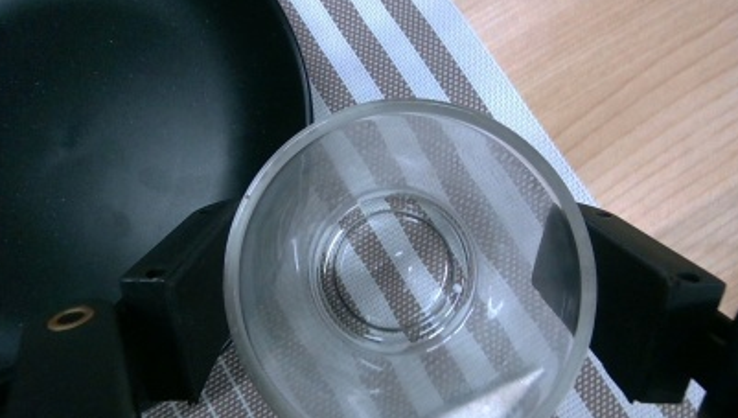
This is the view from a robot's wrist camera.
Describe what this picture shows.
A clear glass is between two black gripper fingers, above a striped placemat and next to a dark plate on a wooden table.
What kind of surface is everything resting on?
A light wooden table
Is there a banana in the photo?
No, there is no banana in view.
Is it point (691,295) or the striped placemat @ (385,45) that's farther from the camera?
The striped placemat @ (385,45) sits farther back.
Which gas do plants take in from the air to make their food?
Carbon dioxide
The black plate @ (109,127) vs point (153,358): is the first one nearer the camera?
no
